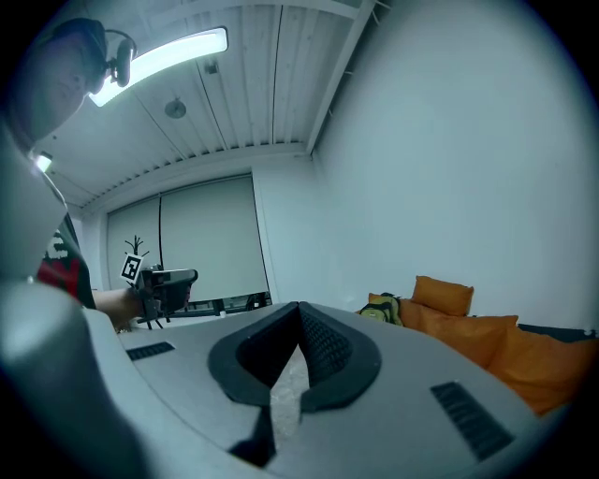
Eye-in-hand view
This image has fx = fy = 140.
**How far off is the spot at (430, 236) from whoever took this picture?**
64.8 cm

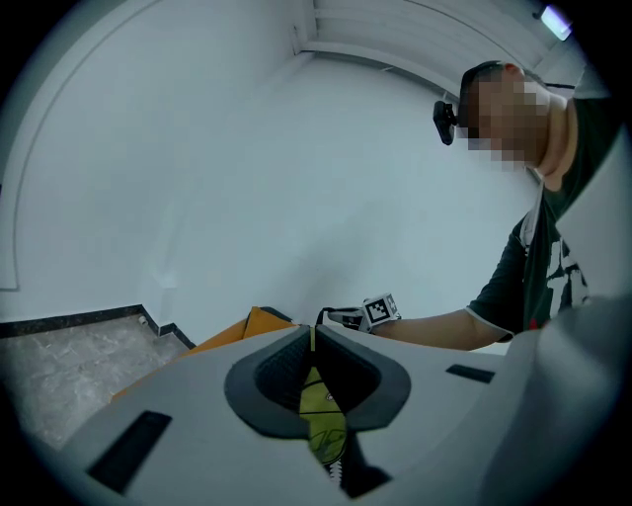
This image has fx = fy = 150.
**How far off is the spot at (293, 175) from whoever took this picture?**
73.9 cm

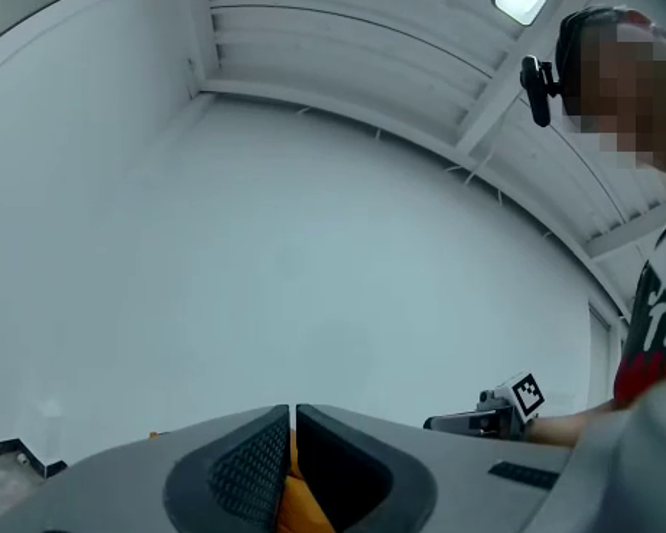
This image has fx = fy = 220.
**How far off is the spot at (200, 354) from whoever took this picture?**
73.9 cm

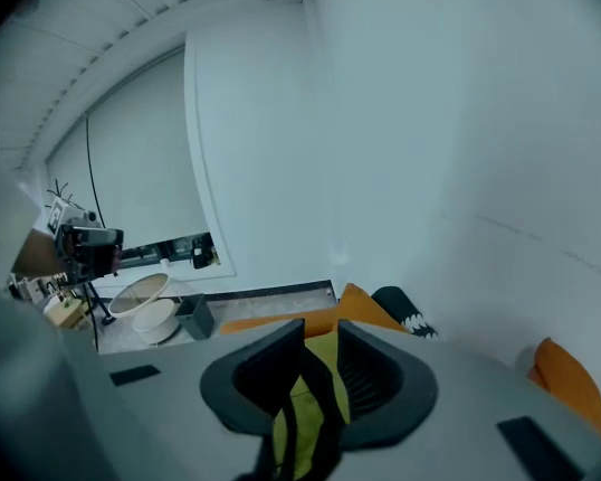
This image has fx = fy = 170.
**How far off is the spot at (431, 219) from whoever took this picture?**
31.1 cm

